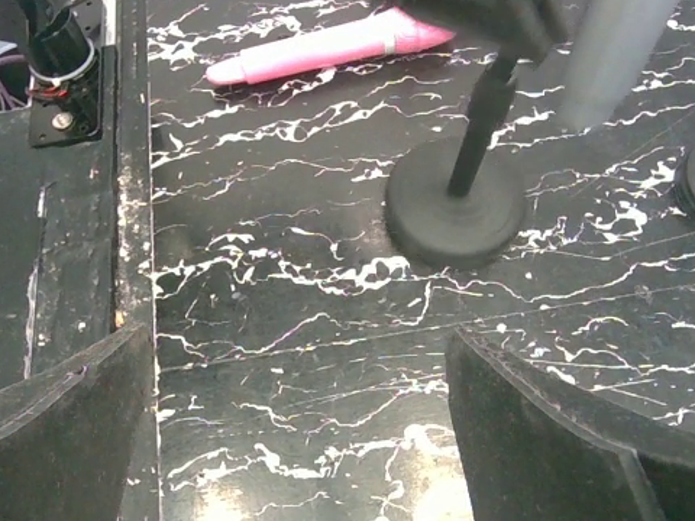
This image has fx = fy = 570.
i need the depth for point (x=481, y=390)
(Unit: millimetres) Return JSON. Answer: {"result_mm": 120}
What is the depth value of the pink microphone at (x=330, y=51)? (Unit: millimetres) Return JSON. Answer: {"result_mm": 523}
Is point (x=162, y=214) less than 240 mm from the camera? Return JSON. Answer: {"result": false}
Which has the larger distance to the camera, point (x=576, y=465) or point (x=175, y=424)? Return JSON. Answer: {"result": "point (x=175, y=424)"}
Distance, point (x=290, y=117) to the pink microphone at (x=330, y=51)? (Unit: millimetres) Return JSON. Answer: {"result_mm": 72}
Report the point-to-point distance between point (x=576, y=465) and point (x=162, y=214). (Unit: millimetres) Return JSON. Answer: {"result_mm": 444}
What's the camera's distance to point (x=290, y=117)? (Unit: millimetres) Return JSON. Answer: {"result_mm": 520}
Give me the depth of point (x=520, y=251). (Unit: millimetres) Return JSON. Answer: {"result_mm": 452}
